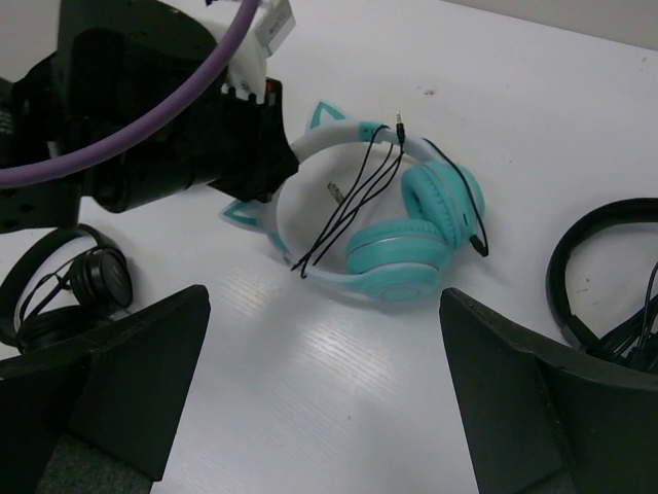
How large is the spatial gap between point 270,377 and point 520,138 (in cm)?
35.5

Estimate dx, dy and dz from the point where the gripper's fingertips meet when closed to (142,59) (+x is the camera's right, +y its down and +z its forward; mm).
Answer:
(-87, -107, 40)

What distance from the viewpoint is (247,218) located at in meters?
0.380

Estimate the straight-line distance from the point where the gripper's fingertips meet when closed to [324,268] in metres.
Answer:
0.263

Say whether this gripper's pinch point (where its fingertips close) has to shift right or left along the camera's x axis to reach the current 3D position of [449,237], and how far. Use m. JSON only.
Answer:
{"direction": "right", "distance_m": 0.097}

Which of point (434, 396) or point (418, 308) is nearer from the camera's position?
point (434, 396)

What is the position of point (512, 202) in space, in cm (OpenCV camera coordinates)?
(17.5, -4.2, 40.3)

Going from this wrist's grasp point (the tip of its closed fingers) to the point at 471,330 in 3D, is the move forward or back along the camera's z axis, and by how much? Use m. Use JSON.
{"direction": "back", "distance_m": 0.035}

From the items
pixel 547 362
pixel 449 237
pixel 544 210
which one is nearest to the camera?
pixel 547 362

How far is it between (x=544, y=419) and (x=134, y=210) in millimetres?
512

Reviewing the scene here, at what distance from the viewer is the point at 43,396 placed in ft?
0.220

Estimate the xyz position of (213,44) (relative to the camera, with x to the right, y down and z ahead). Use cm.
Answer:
(-6.5, -10.4, 21.0)

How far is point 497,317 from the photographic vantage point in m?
0.110

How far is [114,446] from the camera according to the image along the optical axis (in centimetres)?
8.8

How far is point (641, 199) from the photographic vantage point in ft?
1.126

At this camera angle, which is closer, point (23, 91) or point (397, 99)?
point (23, 91)

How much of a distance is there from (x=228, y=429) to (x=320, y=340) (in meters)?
0.117

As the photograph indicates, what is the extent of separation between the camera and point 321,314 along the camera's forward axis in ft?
1.302

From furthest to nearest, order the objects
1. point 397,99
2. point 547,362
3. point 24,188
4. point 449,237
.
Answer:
point 397,99, point 449,237, point 24,188, point 547,362

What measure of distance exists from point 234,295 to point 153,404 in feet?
1.057

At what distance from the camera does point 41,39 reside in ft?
2.002

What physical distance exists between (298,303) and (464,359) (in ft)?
0.973

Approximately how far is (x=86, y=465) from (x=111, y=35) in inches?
7.07

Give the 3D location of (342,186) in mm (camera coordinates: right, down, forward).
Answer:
(5, -63, 448)

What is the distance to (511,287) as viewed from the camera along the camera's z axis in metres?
0.372

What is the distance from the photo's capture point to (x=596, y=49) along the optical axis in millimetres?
452

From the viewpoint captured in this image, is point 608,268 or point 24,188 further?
point 608,268
